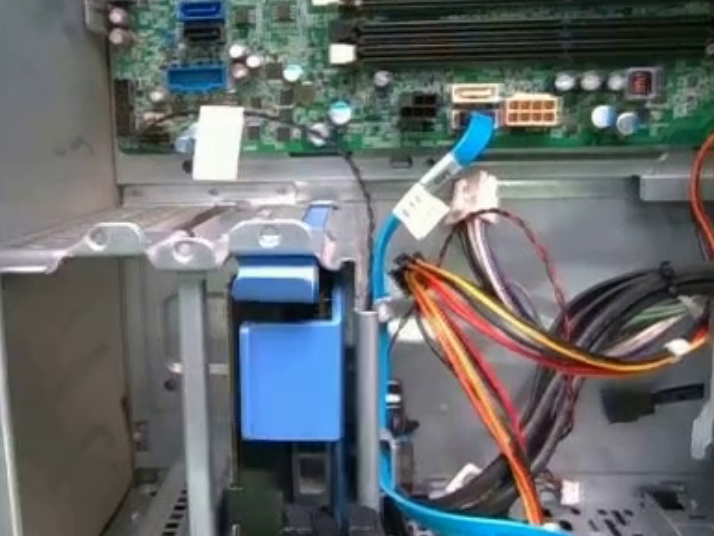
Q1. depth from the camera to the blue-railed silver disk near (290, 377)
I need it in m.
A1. The blue-railed silver disk near (290, 377) sits about 0.156 m away.

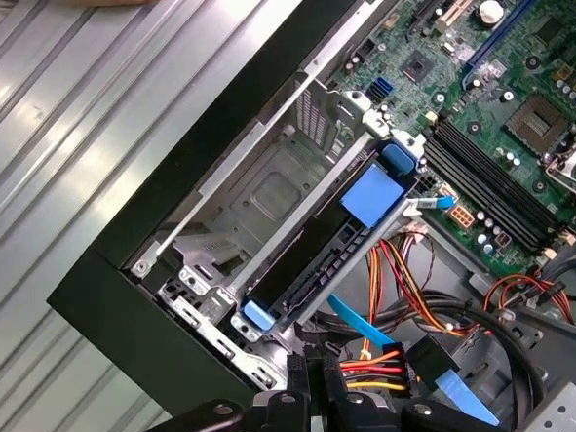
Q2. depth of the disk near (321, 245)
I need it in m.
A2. The disk near (321, 245) sits about 0.197 m away.

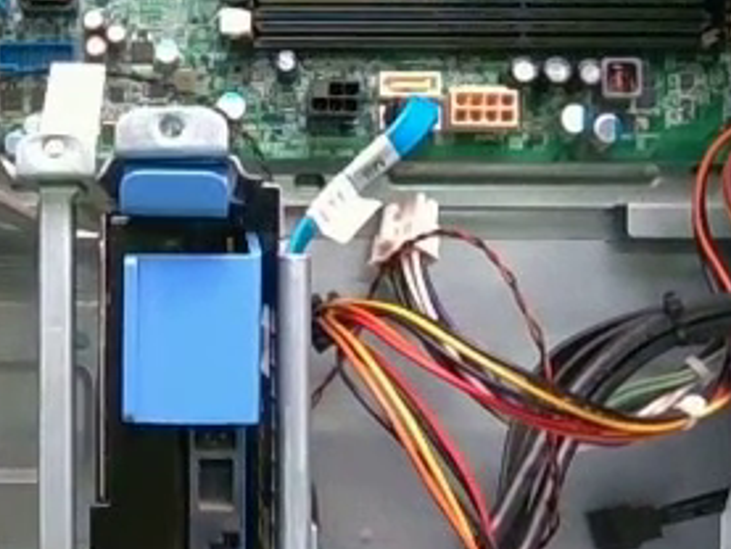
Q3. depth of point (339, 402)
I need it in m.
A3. Point (339, 402) sits about 0.317 m away.

